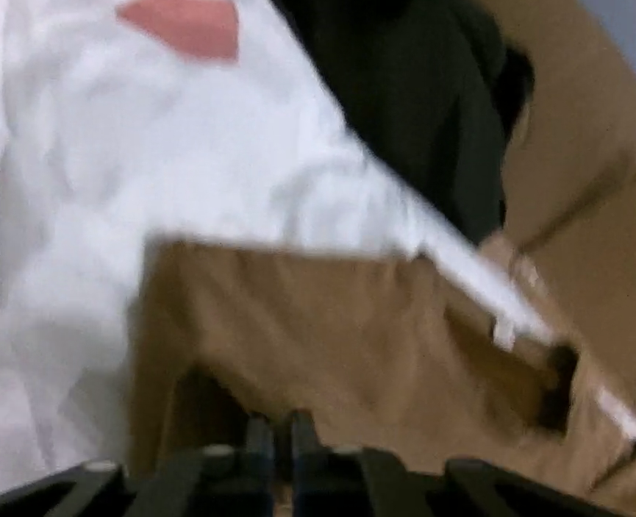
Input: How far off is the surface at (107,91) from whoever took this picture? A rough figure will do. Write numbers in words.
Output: nine inches
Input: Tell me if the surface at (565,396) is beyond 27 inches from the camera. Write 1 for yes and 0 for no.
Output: 0
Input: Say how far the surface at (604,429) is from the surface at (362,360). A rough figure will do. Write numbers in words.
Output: twelve inches
